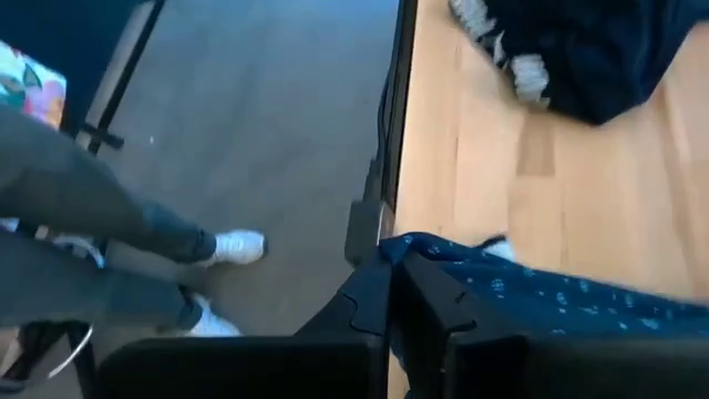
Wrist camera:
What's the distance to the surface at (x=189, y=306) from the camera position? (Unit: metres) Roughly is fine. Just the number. 1.13
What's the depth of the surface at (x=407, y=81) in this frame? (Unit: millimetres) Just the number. 375
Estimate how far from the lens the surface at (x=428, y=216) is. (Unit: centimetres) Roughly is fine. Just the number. 31
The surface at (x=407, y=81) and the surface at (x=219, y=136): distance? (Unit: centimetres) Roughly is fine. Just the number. 132
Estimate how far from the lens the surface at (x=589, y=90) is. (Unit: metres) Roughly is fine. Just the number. 0.29
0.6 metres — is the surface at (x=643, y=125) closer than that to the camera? Yes
